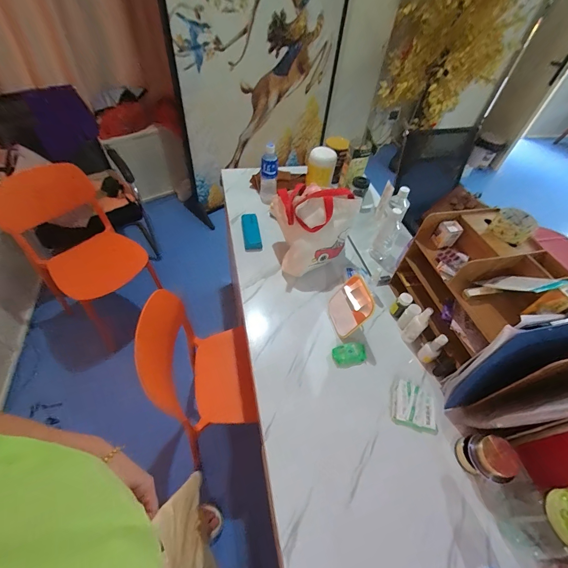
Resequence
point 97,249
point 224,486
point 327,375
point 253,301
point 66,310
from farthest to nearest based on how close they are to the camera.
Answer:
point 66,310
point 97,249
point 224,486
point 253,301
point 327,375

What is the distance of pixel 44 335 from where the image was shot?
150.9 cm

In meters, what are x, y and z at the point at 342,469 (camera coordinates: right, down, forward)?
(0.122, 0.385, 0.604)

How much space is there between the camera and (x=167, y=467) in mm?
1156

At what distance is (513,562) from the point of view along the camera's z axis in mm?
538

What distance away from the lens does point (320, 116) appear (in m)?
2.510

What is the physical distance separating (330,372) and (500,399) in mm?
391

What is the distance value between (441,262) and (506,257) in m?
0.128

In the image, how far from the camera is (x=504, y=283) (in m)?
0.645

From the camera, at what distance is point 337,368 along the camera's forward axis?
28.97 inches

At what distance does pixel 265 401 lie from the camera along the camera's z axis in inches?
26.95

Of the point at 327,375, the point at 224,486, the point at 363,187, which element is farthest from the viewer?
the point at 224,486

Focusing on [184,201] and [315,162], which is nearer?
[315,162]

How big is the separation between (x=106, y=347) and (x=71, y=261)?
21.58 inches

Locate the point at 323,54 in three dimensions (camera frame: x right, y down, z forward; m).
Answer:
(0.289, -1.698, 2.150)

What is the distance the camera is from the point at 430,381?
73.7cm

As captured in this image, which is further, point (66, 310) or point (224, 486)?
point (66, 310)

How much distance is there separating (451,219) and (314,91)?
6.734 ft

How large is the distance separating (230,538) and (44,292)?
1412mm

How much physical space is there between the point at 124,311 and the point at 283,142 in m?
1.749

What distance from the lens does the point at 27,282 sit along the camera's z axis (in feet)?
4.602

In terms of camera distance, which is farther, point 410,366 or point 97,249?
point 97,249

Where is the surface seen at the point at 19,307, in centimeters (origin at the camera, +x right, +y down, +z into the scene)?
(-130.4, 11.6, 143.2)
